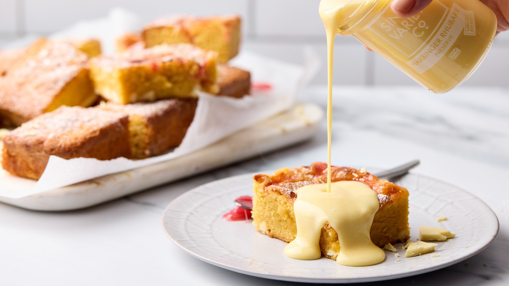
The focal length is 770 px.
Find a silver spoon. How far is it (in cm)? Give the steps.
Location: (380, 175)
Edge pixels: (238, 205), (418, 163)
Apparent size = √((418 − 238)² + (205 − 163)²) = 185 px
True size ≈ 13.1 cm
Depth = focal length × true size / apparent size = 770 × 13.1 / 185 = 54.5 cm
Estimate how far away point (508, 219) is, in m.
0.514
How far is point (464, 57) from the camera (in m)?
0.453
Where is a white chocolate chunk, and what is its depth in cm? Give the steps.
Location: (434, 233)
Edge pixels: (419, 232), (455, 235)
Apparent size = √((455 − 419)² + (235 − 232)²) = 36 px
True size ≈ 2.2 cm
Depth = focal length × true size / apparent size = 770 × 2.2 / 36 = 47.1 cm
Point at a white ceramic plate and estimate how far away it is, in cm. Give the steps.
Location: (272, 260)
Edge pixels: (167, 235), (496, 232)
Apparent size = √((496 − 167)² + (235 − 232)²) = 329 px
True size ≈ 20.0 cm
Depth = focal length × true size / apparent size = 770 × 20.0 / 329 = 46.8 cm
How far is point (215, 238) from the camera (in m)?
0.468
